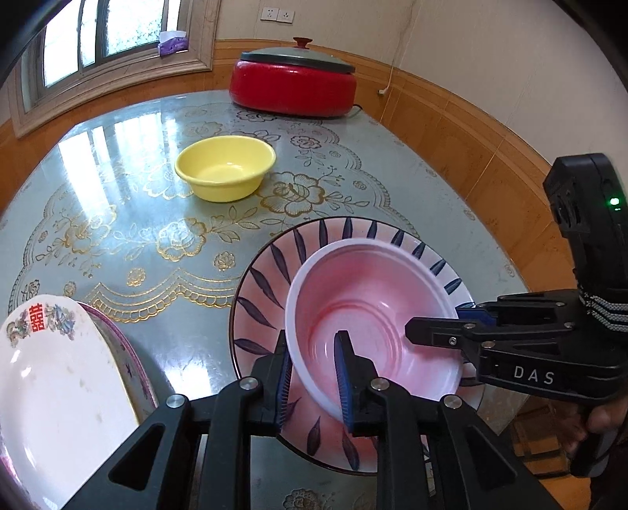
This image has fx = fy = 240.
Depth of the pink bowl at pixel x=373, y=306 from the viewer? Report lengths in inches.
7.0 inches.
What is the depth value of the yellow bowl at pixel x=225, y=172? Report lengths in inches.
11.0 inches.
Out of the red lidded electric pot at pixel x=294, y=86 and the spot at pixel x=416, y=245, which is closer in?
The spot at pixel x=416, y=245.
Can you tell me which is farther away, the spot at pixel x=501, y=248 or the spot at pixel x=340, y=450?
The spot at pixel x=501, y=248.
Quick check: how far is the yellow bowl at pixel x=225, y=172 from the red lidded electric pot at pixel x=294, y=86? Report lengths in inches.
11.7 inches.
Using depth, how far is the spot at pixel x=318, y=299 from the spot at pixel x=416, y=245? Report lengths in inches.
4.0 inches.
